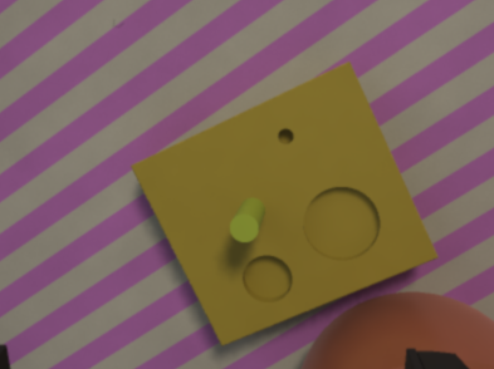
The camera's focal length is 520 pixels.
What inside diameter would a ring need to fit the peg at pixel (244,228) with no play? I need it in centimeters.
1 centimeter.
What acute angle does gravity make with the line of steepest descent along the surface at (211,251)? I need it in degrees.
90 degrees.
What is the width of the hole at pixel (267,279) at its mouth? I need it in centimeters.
2 centimeters.
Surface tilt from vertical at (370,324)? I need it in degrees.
5 degrees.
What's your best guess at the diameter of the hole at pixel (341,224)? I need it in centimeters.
3 centimeters.
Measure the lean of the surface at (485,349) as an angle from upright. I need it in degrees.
1 degree.
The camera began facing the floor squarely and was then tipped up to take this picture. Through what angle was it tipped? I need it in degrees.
13 degrees.
